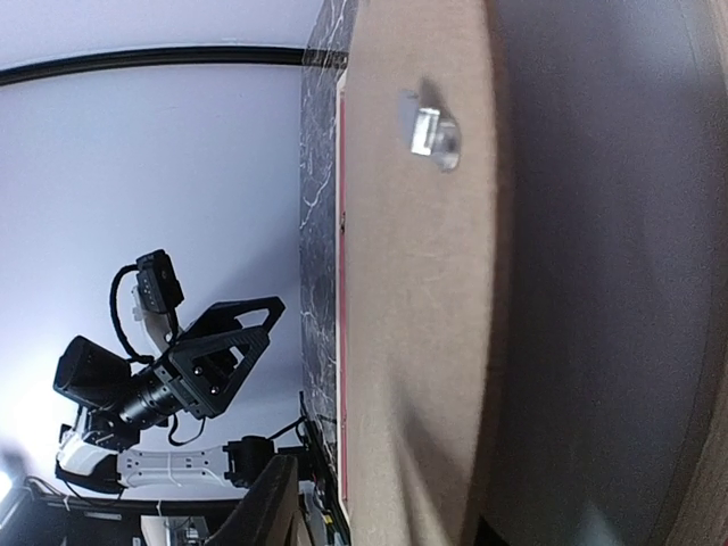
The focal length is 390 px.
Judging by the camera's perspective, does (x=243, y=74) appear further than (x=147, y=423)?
Yes

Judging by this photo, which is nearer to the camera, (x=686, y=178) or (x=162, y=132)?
(x=686, y=178)

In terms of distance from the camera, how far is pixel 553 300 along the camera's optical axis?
4.78 inches

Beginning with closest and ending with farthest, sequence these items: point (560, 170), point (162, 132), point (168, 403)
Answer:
point (560, 170)
point (168, 403)
point (162, 132)

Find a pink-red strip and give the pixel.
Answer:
(342, 341)

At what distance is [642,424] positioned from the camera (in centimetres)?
8.2

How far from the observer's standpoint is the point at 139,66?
66.5 cm

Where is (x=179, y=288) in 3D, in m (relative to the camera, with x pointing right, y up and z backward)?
(-0.163, -0.013, -0.341)

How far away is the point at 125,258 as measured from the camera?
2.294 ft

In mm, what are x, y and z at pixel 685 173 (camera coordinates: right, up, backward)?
(82, 25, -70)

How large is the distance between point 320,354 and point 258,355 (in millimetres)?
269

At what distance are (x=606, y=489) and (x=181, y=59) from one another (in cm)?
89.0

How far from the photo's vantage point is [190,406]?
0.303 metres

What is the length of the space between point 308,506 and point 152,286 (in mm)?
639

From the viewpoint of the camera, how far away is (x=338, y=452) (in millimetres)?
433

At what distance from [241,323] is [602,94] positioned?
359mm

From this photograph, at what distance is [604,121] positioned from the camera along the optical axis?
0.308ft

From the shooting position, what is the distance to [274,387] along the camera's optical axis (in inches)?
31.06
